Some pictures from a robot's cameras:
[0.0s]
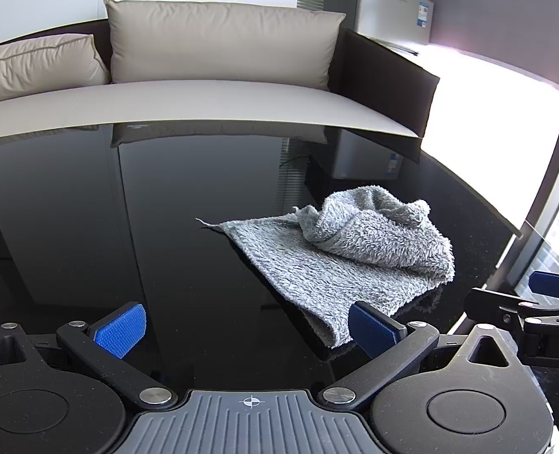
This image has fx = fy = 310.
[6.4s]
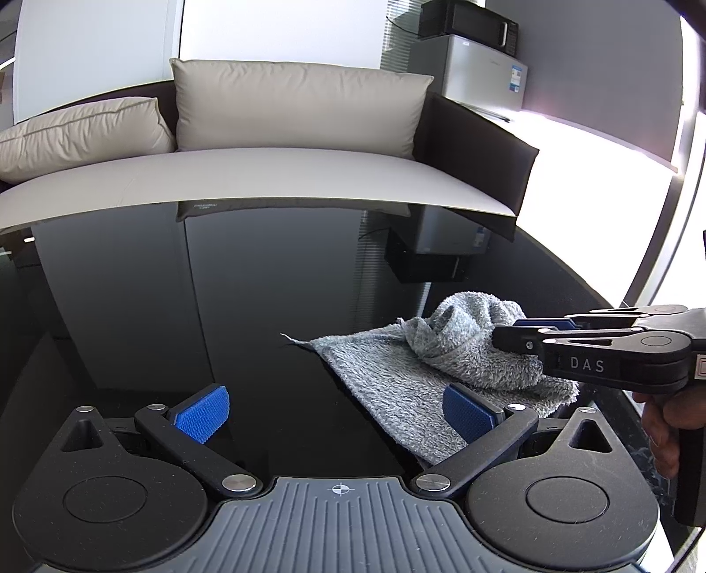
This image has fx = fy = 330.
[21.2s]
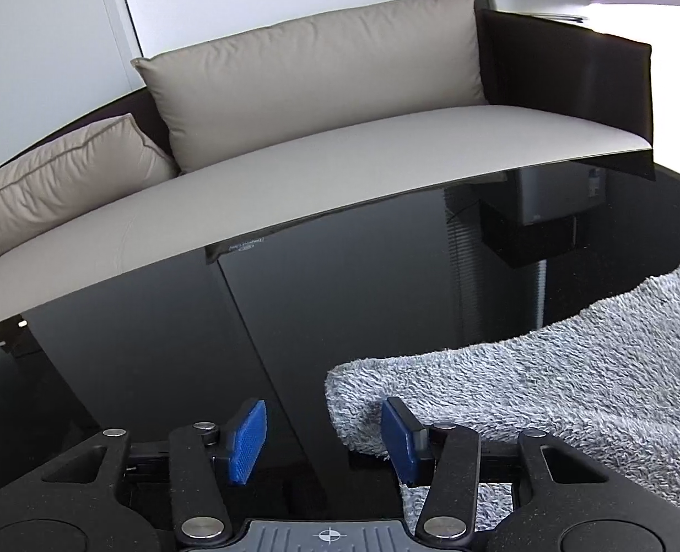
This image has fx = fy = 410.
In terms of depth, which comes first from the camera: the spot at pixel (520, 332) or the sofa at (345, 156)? spot at pixel (520, 332)
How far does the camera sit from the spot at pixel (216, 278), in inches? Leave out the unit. 14.3
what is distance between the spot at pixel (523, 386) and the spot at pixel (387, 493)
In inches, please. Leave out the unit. 3.0
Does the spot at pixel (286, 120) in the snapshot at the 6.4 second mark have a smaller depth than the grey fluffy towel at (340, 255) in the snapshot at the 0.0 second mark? No
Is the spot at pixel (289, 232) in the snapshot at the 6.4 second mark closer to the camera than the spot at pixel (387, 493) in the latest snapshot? No
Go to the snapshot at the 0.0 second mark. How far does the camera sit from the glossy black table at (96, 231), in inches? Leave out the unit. 10.0
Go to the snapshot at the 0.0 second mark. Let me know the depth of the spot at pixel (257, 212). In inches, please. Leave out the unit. 12.2
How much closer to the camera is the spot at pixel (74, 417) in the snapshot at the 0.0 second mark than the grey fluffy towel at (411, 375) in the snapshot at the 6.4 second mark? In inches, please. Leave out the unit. 7.0
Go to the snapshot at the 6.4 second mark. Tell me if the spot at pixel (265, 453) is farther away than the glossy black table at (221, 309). No
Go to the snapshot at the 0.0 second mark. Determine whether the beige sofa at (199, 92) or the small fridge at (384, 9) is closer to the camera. beige sofa
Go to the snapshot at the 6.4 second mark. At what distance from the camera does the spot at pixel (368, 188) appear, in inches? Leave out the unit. 28.1
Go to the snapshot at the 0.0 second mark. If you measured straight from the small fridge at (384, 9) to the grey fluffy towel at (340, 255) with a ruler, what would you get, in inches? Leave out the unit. 59.8
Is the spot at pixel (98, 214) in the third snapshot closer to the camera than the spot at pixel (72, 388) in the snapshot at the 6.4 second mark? No
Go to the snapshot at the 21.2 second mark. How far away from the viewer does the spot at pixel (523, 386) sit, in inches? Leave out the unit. 6.7
